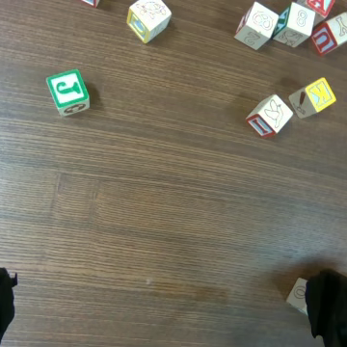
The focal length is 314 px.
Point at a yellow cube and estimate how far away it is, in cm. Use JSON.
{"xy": [318, 95], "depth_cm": 33.3}
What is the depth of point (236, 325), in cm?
32.7
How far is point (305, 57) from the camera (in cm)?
36.8
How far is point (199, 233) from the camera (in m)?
0.325
